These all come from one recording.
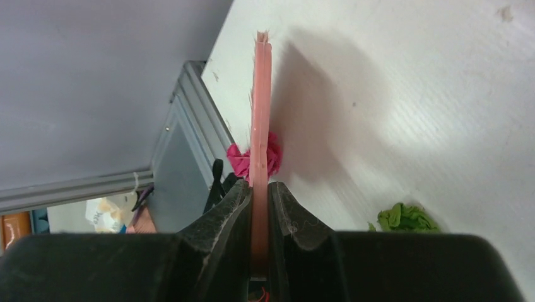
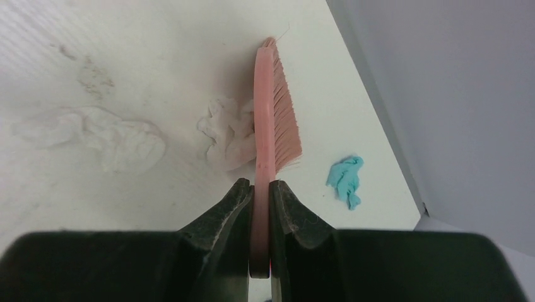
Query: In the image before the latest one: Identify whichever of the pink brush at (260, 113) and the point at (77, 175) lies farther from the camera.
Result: the point at (77, 175)
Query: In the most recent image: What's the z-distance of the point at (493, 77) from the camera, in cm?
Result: 24.4cm
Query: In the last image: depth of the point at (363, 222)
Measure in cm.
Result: 39.5cm
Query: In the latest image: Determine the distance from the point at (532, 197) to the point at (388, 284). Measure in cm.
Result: 43.1cm
